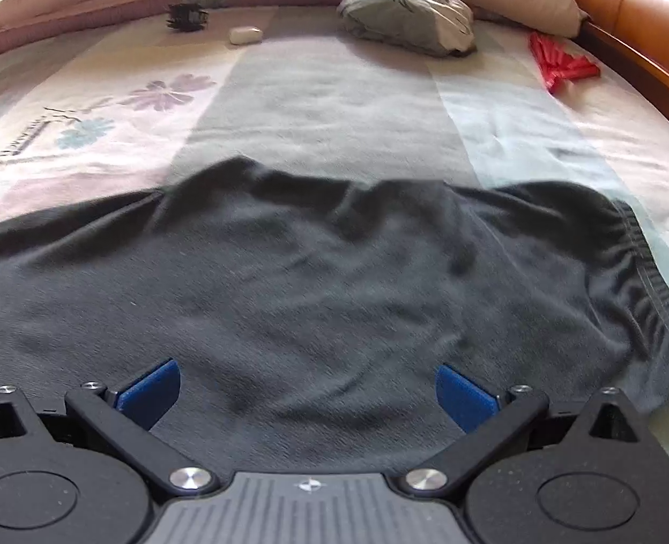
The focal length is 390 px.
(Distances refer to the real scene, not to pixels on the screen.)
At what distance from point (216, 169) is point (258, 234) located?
0.060m

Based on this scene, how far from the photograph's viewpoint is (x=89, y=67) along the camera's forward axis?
1.582 feet

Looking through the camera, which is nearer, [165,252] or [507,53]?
[165,252]

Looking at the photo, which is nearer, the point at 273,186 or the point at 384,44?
the point at 273,186

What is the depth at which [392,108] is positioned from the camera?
0.364 metres

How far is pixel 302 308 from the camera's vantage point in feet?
0.657

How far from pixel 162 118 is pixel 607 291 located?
0.405 meters

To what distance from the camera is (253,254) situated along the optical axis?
0.726 feet

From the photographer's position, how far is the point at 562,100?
43.8 centimetres

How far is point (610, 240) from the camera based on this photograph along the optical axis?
22.0 centimetres

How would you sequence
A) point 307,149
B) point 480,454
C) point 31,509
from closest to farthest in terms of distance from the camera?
point 31,509, point 480,454, point 307,149

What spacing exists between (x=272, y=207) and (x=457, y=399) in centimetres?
17.0

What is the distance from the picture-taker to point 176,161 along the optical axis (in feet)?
0.966

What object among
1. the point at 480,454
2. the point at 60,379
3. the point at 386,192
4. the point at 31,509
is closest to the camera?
the point at 31,509

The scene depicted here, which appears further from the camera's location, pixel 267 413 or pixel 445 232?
pixel 445 232

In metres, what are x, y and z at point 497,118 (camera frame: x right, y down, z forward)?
(0.170, -0.157, 0.370)

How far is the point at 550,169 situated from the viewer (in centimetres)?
31.1

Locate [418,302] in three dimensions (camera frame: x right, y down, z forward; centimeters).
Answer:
(4.4, 1.6, 20.6)

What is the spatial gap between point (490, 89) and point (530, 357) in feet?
1.213

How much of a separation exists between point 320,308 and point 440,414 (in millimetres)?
78

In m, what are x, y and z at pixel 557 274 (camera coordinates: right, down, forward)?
(0.136, 0.002, 0.217)

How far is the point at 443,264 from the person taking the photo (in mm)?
225

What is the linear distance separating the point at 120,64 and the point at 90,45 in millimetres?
213
